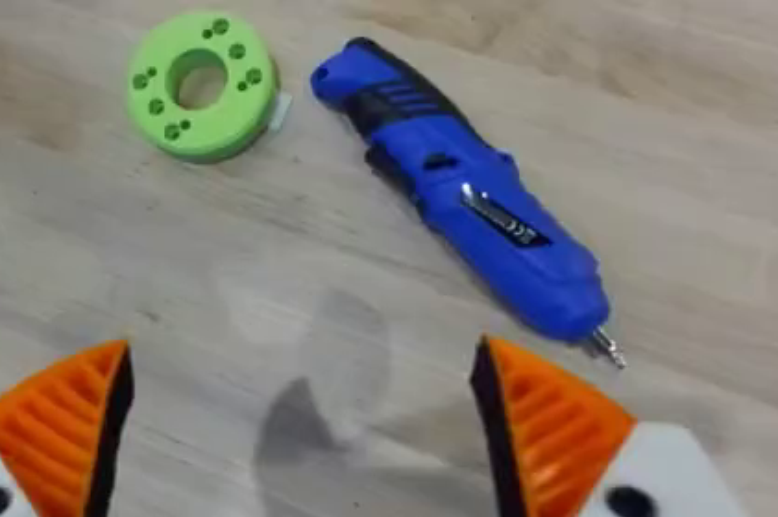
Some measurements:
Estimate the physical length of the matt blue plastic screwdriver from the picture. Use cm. 20.2
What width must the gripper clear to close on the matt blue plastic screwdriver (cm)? 4.8
